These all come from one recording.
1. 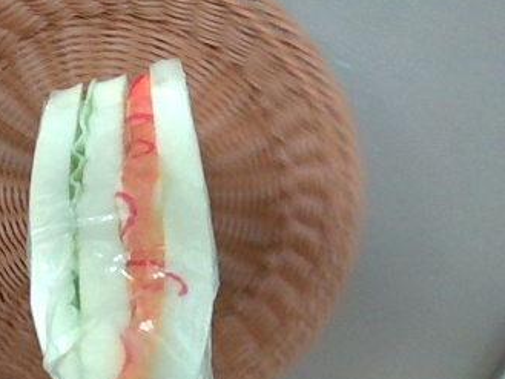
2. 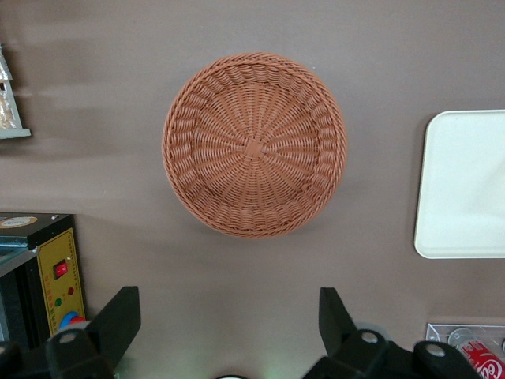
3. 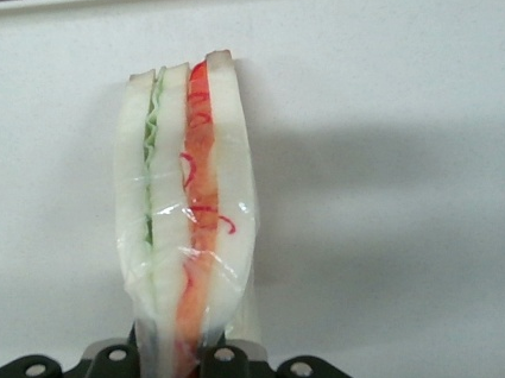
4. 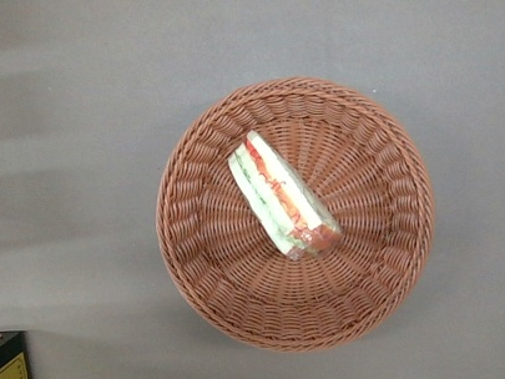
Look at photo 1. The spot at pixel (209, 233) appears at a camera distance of 151 mm.
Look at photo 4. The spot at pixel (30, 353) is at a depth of 609 mm.
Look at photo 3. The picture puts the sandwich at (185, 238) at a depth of 139 mm.
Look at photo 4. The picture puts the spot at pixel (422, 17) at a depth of 534 mm.
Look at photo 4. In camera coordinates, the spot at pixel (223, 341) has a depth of 586 mm.
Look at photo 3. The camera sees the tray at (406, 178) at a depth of 233 mm.
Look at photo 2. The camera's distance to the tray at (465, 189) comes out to 540 mm.
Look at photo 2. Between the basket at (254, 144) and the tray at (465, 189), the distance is 384 mm.
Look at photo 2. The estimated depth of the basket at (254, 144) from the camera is 524 mm.
